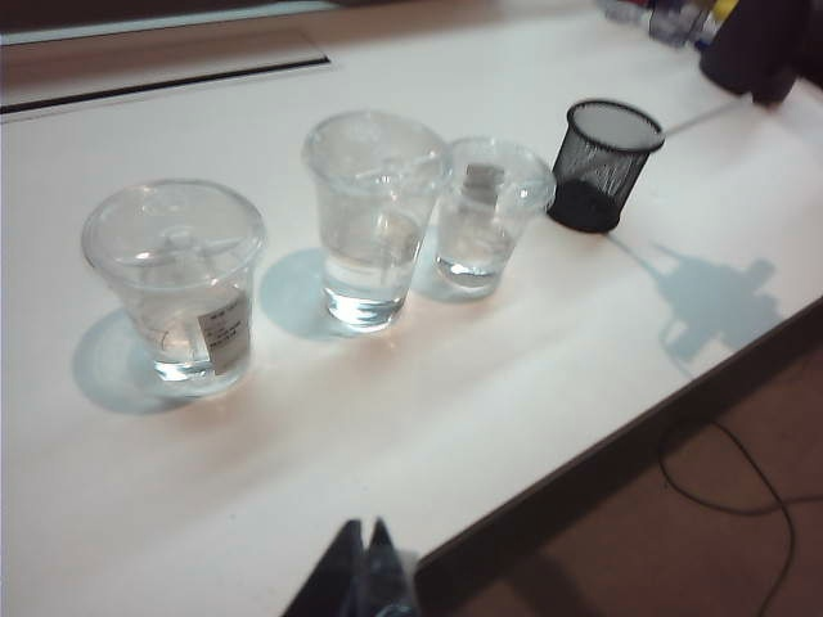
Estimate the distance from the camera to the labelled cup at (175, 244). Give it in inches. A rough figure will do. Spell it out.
Thirteen inches
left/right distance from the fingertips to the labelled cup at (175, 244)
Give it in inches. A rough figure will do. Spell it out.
Five inches left
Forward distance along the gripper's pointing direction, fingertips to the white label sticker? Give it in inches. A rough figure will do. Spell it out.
Nine inches
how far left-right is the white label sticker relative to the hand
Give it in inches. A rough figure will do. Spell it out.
Four inches left
